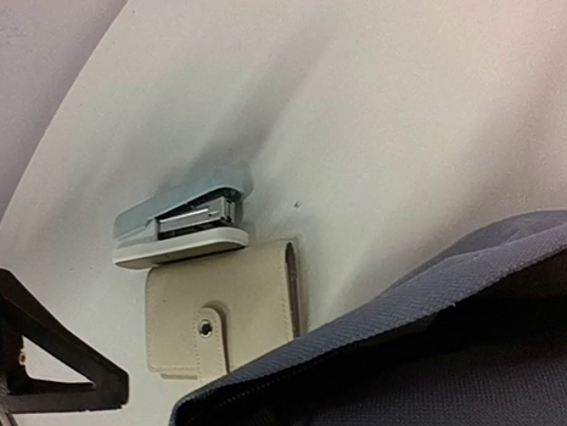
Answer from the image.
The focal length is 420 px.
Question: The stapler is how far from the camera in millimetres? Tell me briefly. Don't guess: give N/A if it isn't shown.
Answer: The stapler sits about 264 millimetres away.

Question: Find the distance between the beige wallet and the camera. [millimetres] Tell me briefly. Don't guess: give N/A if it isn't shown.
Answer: 234 millimetres or so.

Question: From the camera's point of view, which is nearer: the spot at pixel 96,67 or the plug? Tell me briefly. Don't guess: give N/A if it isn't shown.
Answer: N/A

